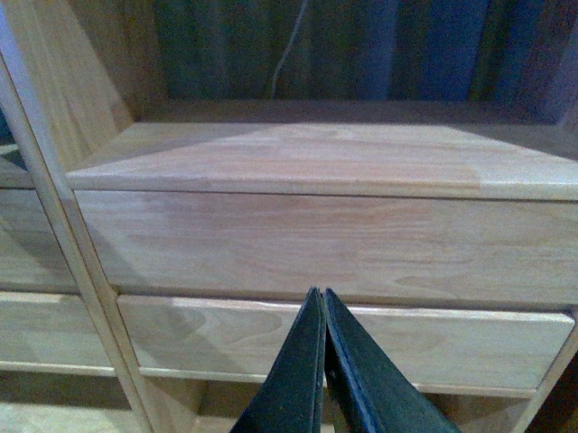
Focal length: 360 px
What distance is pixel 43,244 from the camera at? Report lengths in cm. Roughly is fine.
42

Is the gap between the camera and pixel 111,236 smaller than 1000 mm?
yep

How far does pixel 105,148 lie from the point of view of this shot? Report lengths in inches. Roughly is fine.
16

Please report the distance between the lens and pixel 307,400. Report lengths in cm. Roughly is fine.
6

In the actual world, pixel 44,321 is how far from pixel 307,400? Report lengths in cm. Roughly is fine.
56

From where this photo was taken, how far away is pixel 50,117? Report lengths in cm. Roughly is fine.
33

